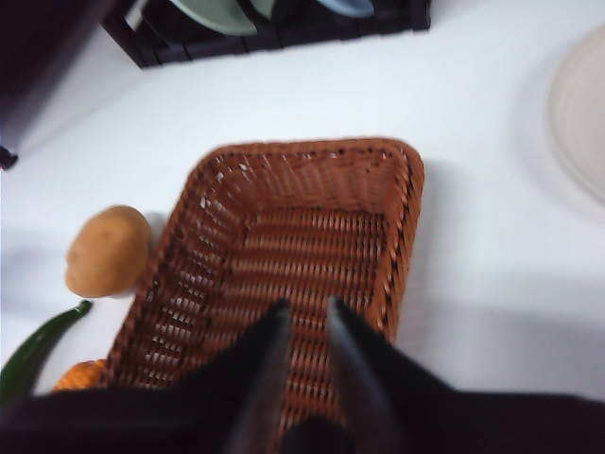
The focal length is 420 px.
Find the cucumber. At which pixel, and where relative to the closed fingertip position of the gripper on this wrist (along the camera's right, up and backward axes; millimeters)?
(38,350), offset (-252, -86, -272)

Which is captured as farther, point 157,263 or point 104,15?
point 104,15

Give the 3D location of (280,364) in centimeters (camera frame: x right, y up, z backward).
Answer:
(-0.7, -3.5, -10.6)

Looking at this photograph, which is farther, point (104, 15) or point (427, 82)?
point (104, 15)

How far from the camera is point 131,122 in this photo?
55.6 centimetres

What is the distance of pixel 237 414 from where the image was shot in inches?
2.72

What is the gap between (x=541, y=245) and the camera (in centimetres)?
29.0

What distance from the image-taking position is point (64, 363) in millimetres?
385

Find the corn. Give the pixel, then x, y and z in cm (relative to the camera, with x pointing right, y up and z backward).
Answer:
[80, 376], at (-17.4, -11.5, -32.5)

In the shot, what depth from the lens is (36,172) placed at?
0.586m

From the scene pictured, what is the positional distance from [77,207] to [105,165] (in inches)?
2.45

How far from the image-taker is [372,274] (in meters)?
0.318

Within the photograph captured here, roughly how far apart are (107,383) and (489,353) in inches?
9.60

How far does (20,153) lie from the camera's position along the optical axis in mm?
630

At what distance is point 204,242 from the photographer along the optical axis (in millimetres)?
352

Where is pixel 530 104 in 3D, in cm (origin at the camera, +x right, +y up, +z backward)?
(17.7, 9.8, -34.4)

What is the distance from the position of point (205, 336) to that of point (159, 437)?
0.985 feet

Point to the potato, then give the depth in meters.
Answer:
[106, 252], 0.356 meters

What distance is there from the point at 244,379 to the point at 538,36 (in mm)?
411

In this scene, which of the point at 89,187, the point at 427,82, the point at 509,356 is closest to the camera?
the point at 509,356

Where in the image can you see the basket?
(285, 273)
